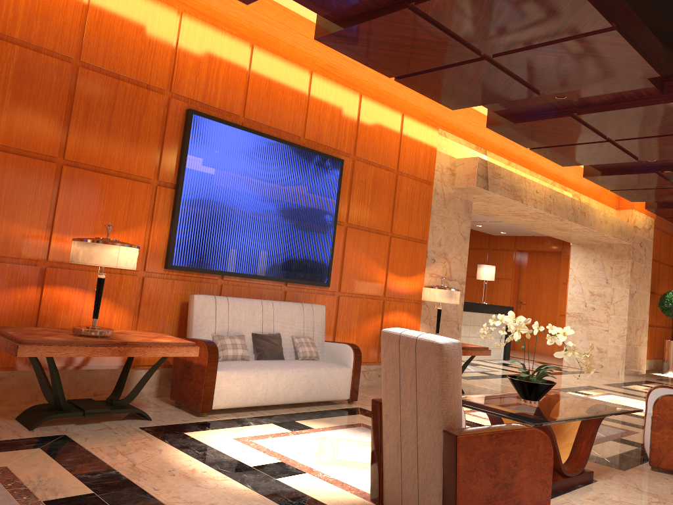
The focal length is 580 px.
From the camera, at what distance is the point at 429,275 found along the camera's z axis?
794 centimetres

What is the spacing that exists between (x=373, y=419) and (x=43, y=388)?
96.8 inches

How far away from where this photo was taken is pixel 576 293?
13.0 metres

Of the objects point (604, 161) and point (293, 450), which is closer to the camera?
point (293, 450)

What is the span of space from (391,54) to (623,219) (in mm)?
9311

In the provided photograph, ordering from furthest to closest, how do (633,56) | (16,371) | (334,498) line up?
(633,56) > (16,371) > (334,498)

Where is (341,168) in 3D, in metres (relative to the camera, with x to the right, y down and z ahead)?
(0.06, -0.68, 6.59)

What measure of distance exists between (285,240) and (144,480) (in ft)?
10.5

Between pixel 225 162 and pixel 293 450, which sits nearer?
pixel 293 450

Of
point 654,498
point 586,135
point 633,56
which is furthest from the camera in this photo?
point 586,135

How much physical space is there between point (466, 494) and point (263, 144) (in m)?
4.10

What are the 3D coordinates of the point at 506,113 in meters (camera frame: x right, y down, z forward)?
(1.99, -1.36, 6.84)

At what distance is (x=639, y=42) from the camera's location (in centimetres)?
474

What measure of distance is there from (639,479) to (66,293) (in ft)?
14.8

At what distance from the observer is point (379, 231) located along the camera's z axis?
7.18 metres

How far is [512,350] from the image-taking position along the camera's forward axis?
15432 millimetres

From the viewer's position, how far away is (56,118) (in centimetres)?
450

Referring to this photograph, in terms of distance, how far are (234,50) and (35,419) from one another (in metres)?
3.62

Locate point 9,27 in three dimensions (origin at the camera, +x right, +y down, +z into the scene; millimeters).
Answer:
(-2393, -1472, 4262)

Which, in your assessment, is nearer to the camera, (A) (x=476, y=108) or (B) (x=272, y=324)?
(B) (x=272, y=324)

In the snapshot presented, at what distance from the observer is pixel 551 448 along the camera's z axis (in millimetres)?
2680

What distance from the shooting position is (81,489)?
9.49 feet

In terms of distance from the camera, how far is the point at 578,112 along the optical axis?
20.8 ft
